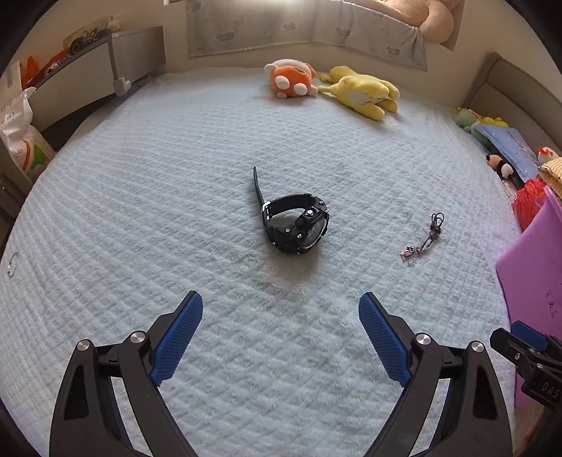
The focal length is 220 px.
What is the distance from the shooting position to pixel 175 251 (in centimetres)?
21.6

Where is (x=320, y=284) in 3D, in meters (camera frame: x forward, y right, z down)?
(0.212, 0.039, 0.050)

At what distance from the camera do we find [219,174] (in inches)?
11.35

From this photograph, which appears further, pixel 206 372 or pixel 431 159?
pixel 431 159

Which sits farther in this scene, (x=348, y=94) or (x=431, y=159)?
(x=348, y=94)

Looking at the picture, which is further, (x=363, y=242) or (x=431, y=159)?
(x=431, y=159)

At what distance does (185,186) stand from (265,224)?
0.14m

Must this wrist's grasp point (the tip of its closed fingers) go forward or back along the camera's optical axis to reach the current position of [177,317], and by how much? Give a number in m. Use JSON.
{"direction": "back", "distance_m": 0.044}

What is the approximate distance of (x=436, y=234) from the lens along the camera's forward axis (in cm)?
26.5

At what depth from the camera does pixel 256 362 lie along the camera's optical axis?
0.16 meters

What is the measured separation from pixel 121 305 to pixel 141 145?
306 millimetres

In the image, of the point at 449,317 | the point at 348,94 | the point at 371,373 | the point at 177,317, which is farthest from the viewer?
the point at 348,94

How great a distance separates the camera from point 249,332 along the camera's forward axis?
0.18 metres

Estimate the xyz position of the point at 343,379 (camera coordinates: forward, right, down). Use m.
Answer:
(0.158, 0.056, 0.130)

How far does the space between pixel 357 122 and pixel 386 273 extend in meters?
0.38

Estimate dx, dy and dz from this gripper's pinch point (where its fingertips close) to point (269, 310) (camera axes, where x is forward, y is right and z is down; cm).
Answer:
(6.2, -1.1, 3.6)

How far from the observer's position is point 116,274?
19.0 cm

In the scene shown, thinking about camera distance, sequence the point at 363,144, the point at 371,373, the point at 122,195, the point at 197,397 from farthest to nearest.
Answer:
the point at 363,144 > the point at 122,195 > the point at 371,373 > the point at 197,397

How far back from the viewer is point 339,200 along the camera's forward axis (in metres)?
0.28

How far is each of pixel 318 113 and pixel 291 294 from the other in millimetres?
422

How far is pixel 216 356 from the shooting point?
0.16 meters

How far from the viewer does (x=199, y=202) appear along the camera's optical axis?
0.26 metres

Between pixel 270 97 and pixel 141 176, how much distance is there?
38.6 centimetres

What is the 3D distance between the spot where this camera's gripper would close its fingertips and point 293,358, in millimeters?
84

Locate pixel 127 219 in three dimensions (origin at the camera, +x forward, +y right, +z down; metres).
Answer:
(0.232, -0.204, -0.021)

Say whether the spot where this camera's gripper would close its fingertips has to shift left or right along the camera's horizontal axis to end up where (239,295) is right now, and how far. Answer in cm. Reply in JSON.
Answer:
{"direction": "left", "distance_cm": 4.0}

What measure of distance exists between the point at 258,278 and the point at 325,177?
0.18 m
